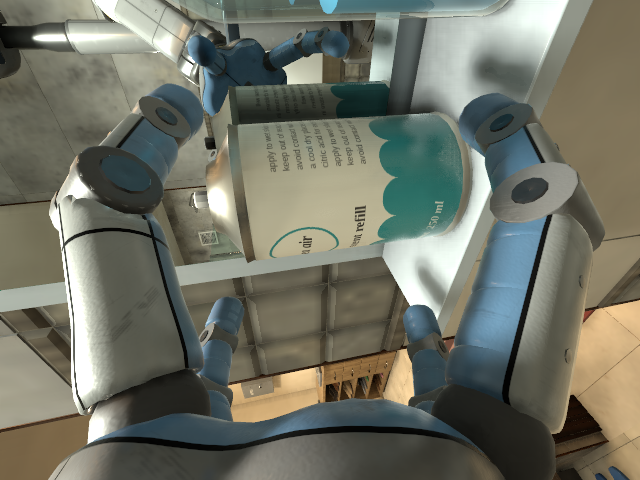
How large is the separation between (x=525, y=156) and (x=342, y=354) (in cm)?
33.6

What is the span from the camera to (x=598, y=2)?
0.595 feet

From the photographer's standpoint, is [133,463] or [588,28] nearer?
[133,463]

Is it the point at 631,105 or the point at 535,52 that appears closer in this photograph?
the point at 535,52

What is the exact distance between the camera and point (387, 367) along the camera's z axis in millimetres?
3455

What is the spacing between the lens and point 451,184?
0.440 ft

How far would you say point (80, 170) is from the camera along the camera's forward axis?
0.171ft

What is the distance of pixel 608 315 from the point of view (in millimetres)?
1212

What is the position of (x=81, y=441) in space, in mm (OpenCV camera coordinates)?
(-1422, 1201, 1834)

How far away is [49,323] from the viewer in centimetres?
24.1

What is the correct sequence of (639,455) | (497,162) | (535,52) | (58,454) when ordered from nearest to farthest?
1. (497,162)
2. (535,52)
3. (639,455)
4. (58,454)

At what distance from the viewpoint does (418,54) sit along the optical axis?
163 mm

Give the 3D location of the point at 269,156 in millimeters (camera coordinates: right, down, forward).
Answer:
(-20, -33, 120)

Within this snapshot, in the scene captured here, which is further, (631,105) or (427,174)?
(631,105)

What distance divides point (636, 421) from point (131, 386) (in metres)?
1.788

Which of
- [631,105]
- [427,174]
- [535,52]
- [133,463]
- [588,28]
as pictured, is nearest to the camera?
[133,463]

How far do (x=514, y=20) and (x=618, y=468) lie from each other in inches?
75.02

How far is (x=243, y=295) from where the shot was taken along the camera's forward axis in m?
0.268

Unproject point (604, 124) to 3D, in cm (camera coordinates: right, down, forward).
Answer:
(22.1, -9.0, 23.9)

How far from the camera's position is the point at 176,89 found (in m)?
0.089

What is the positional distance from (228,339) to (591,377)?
1.762 meters

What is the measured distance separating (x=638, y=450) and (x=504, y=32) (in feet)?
5.867

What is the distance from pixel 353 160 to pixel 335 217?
0.079 feet
